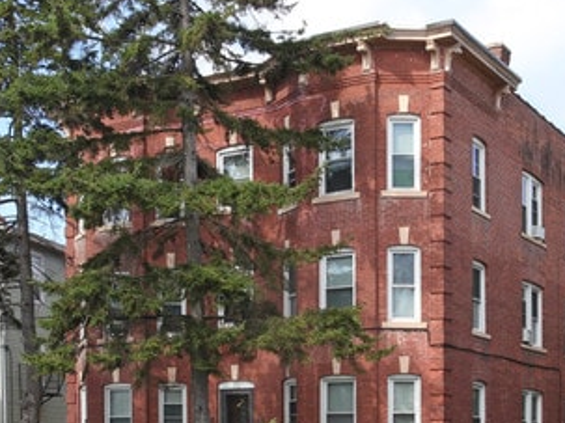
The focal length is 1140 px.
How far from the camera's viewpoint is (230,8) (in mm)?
21396

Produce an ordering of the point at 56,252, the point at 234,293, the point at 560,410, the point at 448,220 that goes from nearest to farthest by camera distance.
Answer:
1. the point at 234,293
2. the point at 448,220
3. the point at 560,410
4. the point at 56,252

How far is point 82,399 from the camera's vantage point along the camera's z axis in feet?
103

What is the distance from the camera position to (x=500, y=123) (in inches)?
1120

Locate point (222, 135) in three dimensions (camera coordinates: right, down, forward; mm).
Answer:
(-1469, -1893, 28627)

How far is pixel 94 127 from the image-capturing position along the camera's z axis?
23.1 metres

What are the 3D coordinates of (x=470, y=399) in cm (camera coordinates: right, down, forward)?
(434, 435, 2586)

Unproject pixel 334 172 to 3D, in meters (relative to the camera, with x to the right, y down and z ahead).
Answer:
(1.19, -0.89, 26.02)

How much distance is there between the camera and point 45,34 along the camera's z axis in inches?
862

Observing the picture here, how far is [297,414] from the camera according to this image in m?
25.7

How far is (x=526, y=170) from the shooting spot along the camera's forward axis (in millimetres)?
30056

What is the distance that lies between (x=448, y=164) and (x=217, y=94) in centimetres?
555

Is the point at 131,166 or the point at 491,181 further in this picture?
the point at 491,181

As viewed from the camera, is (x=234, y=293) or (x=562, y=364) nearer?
(x=234, y=293)

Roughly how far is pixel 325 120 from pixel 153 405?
8.77 meters

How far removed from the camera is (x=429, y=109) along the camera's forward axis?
82.7 feet

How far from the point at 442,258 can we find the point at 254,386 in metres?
5.66

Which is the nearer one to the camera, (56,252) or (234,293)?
(234,293)

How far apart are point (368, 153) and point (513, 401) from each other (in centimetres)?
798

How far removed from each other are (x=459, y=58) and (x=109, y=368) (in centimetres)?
1113

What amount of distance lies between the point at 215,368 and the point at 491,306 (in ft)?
29.7

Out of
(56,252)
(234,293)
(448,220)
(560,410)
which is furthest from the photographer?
(56,252)

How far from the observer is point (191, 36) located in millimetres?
20314
